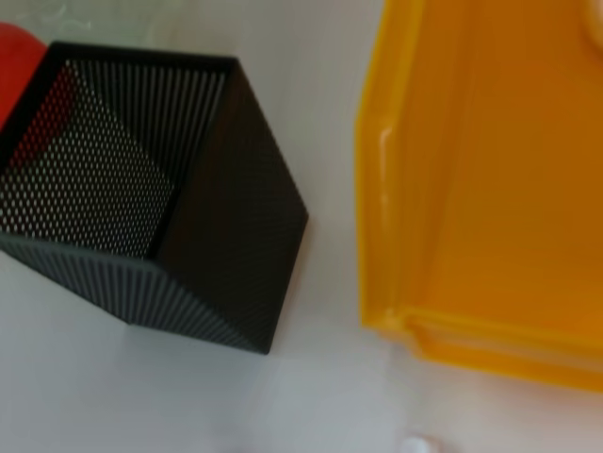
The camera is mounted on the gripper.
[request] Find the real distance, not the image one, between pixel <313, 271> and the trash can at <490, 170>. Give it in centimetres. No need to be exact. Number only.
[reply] 9
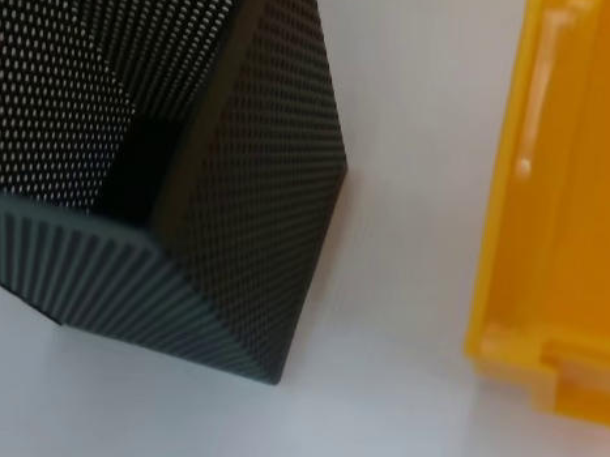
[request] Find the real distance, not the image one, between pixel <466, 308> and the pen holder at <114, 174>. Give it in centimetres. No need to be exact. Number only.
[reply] 11
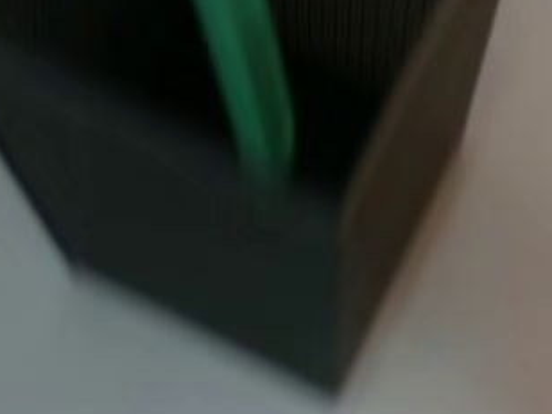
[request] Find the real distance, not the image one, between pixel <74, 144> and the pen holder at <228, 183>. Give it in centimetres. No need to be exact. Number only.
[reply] 3
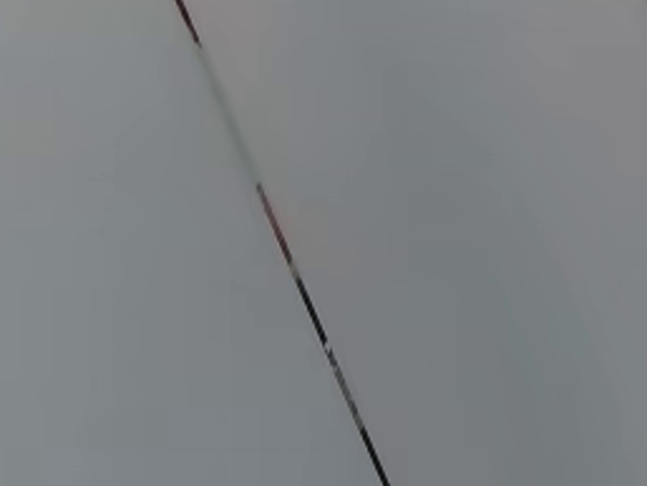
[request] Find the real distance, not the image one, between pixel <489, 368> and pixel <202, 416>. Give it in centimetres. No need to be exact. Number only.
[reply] 21
